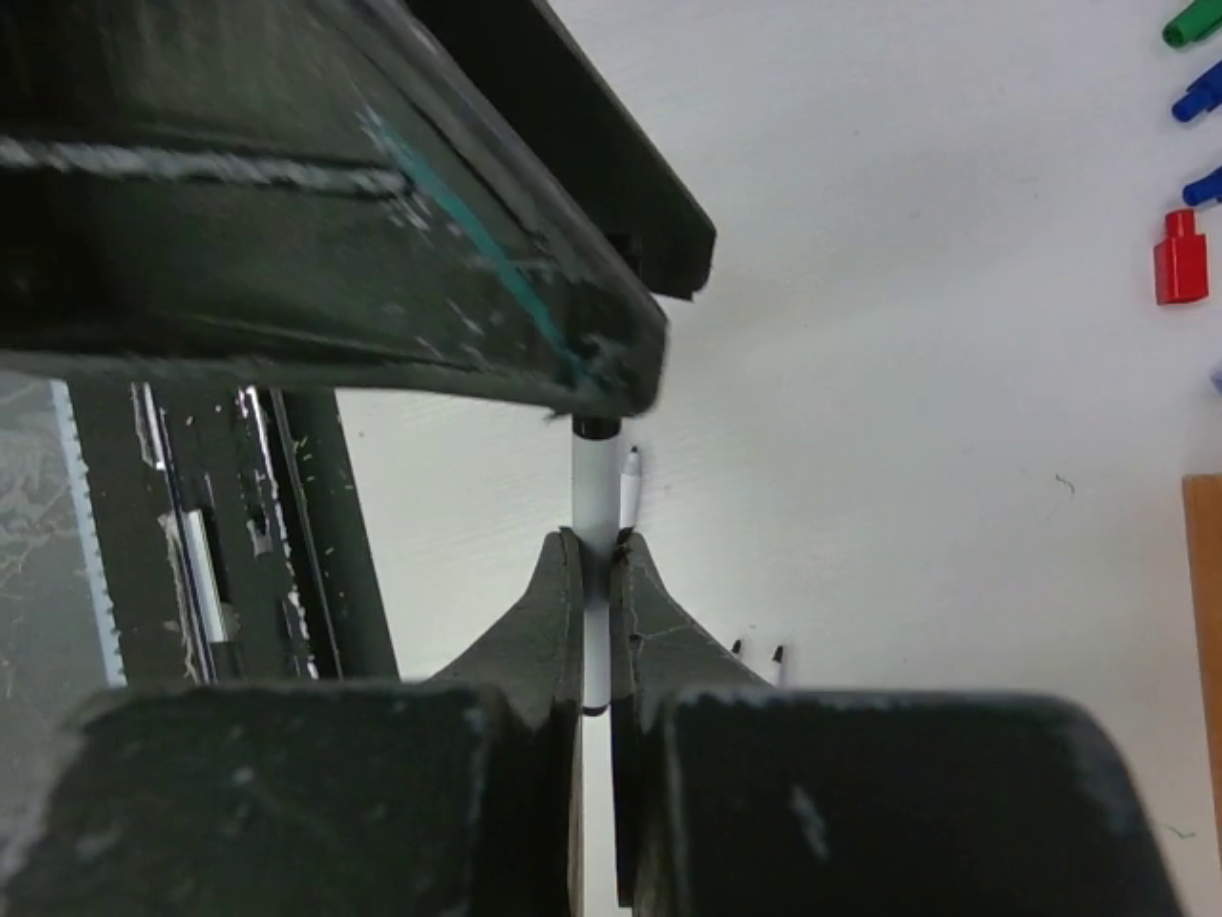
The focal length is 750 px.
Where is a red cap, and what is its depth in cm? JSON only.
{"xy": [1180, 258], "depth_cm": 27.5}
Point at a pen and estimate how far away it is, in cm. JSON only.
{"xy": [592, 488], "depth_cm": 13.1}
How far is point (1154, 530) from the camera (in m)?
0.28
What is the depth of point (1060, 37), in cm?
29.4
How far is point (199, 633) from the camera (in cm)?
38.4
